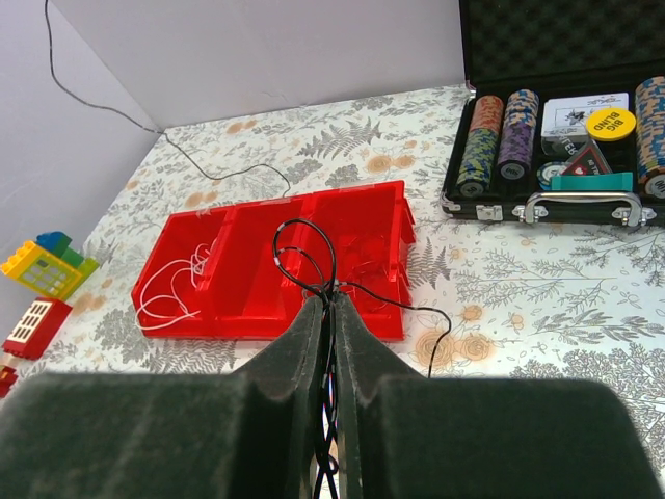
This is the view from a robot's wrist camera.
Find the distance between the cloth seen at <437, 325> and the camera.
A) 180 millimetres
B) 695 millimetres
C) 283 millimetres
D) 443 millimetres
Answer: D
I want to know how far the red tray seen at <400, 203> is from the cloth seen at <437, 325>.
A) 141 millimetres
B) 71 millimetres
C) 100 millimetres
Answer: A
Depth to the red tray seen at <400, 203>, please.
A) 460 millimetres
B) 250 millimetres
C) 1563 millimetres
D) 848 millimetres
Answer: A
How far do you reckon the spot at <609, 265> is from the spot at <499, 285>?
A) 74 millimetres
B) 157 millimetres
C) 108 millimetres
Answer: C
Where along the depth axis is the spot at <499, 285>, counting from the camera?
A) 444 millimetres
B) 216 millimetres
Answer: A
